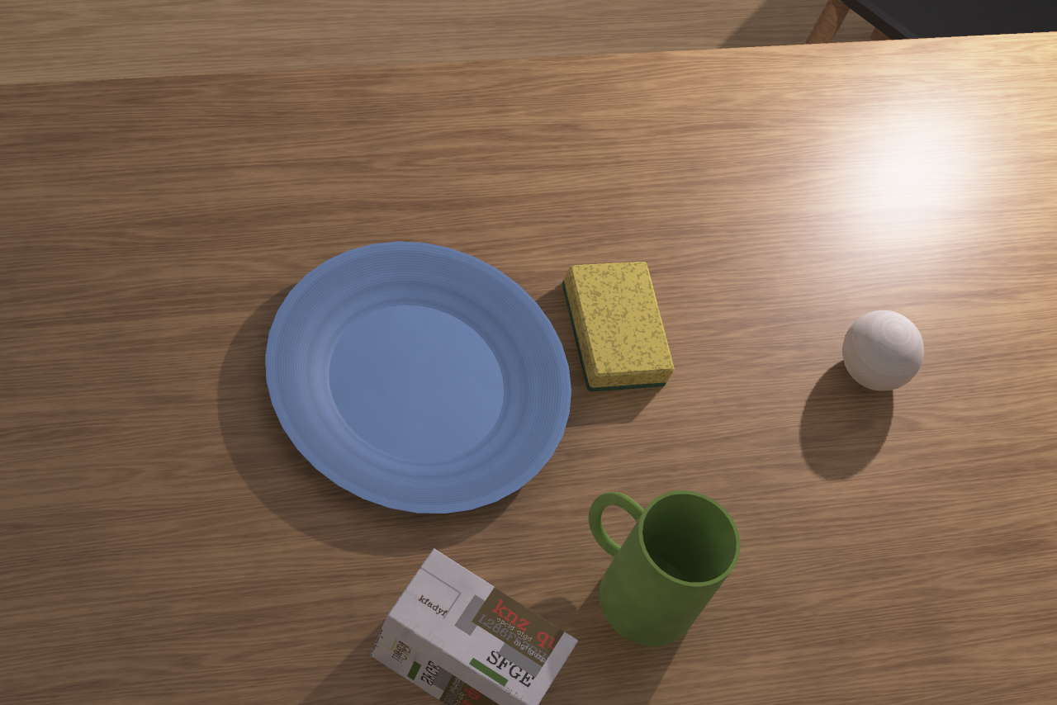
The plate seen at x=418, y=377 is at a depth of 1.82 metres.
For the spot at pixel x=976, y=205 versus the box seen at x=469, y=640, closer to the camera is the box seen at x=469, y=640.
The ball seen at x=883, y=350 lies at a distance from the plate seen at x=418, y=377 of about 0.38 metres.
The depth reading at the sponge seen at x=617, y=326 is 1.86 metres.
